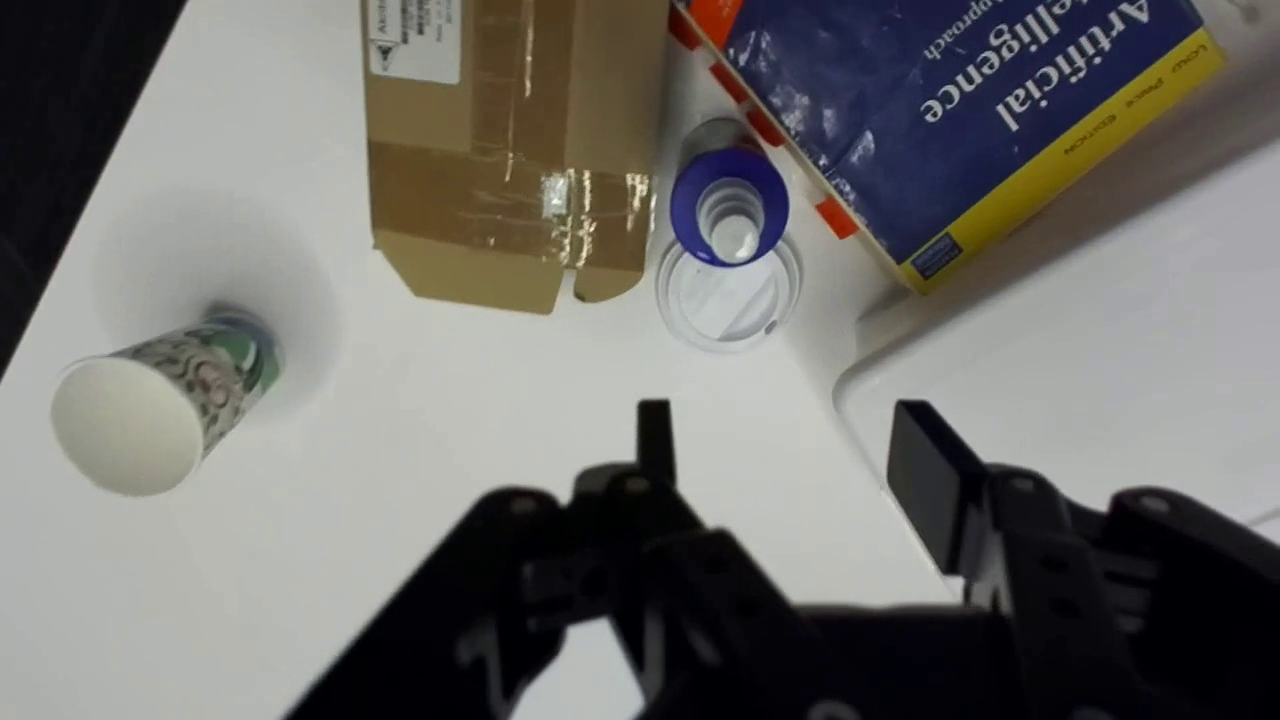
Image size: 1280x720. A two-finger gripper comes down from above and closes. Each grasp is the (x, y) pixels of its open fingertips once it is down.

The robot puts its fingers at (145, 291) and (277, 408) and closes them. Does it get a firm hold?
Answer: No

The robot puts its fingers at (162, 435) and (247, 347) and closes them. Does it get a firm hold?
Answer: No

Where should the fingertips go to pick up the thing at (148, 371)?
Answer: [[98, 340], [218, 459]]

